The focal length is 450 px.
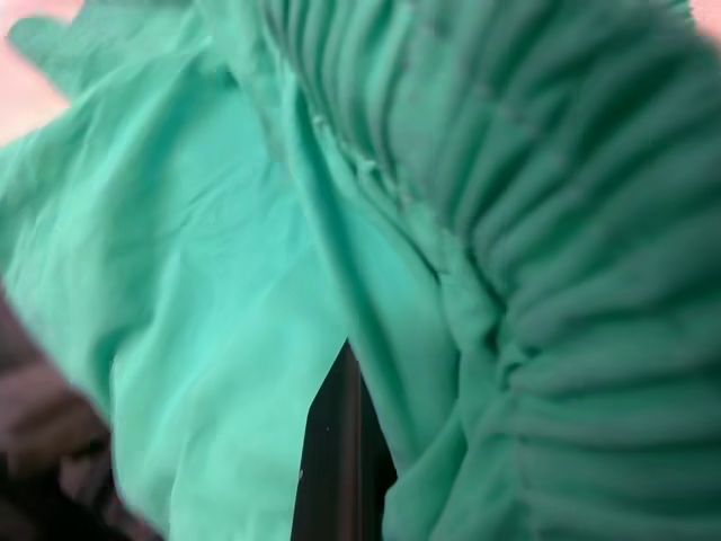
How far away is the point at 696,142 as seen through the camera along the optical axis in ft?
0.34

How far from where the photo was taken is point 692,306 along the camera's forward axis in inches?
3.89

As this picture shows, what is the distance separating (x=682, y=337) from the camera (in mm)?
97

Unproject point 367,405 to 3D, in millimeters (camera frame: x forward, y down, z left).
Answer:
(70, 21, -2)

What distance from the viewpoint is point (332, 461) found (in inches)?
2.49

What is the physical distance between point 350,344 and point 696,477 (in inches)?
2.89

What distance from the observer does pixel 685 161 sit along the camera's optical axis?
0.343ft

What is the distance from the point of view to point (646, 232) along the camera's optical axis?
0.11 metres

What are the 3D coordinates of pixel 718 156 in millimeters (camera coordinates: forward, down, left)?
(101, -26, -84)

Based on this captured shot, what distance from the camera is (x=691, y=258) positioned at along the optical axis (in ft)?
0.33

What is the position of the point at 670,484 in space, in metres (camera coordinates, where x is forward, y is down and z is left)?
(0.086, 0.042, -0.062)

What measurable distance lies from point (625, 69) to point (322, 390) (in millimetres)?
105

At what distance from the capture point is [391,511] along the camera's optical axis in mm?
66

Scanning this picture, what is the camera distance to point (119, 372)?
149 millimetres
